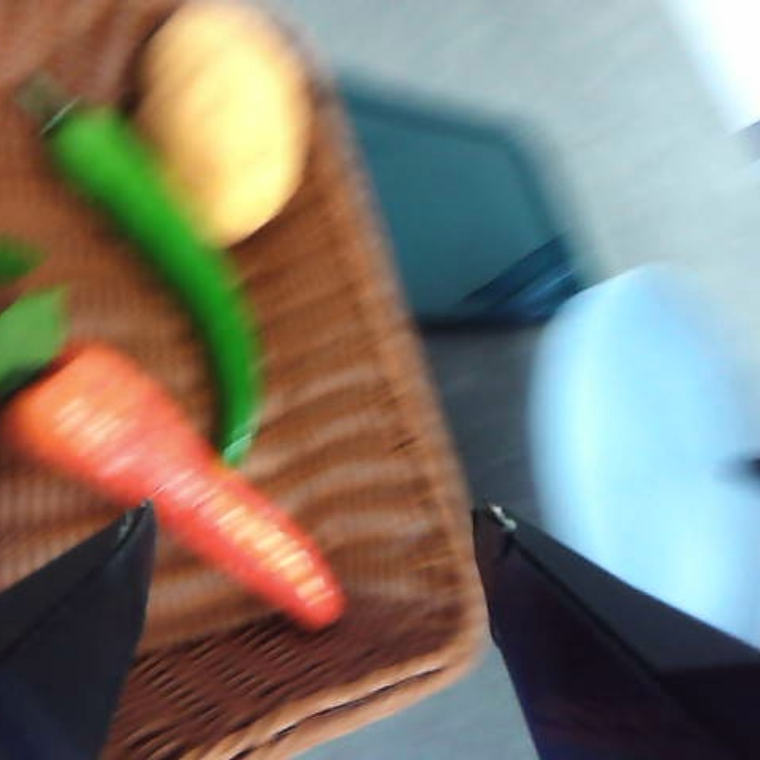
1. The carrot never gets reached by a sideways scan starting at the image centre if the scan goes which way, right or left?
right
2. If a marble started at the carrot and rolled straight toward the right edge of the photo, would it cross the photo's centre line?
yes
